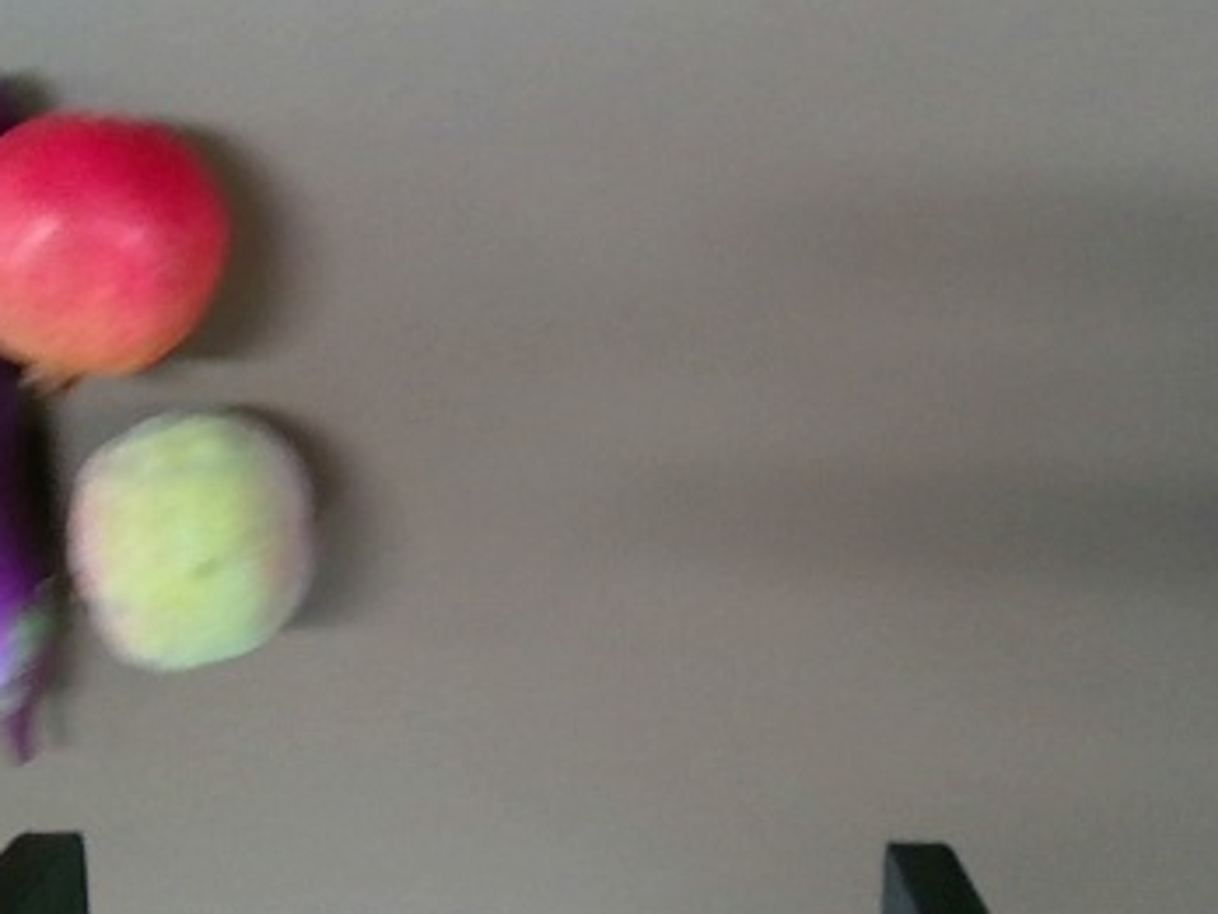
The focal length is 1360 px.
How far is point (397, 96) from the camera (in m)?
0.419
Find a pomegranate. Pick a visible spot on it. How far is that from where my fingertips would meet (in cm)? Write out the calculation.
Where the fingertips would meet: at (497, 873), depth: about 16.4 cm
Pomegranate: at (92, 215), depth: about 37.5 cm
Forward = object depth - fingertip depth = 37.5 - 16.4 = 21.1 cm
Right of the fingertips: about -12.6 cm
Down from the fingertips: about -10.5 cm
Distance = sqrt(forward^2 + right^2 + down^2) = sqrt(21.1^2 + (-12.6)^2 + (-10.5)^2) = 26.7 cm
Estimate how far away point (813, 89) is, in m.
0.398
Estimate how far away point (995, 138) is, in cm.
39.3
